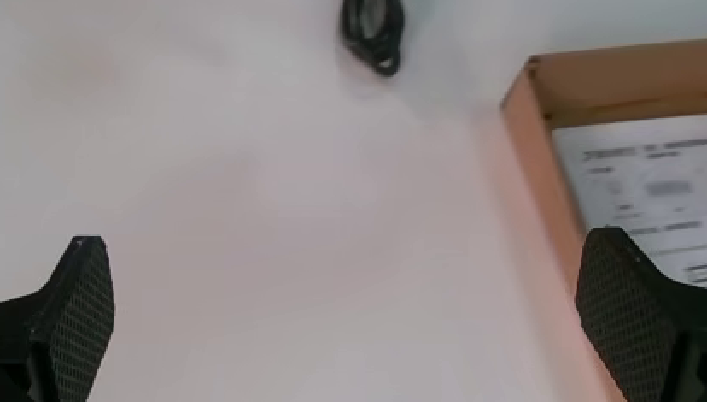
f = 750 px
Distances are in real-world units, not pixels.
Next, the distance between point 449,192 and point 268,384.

Approx. 15.3cm.

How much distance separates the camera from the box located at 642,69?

Approx. 46.1cm.

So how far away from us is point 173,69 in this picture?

Approx. 43.9cm.

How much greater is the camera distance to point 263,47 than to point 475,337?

Approx. 6.3cm.

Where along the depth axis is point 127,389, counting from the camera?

Approx. 34.8cm.

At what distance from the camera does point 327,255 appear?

Approx. 40.2cm.

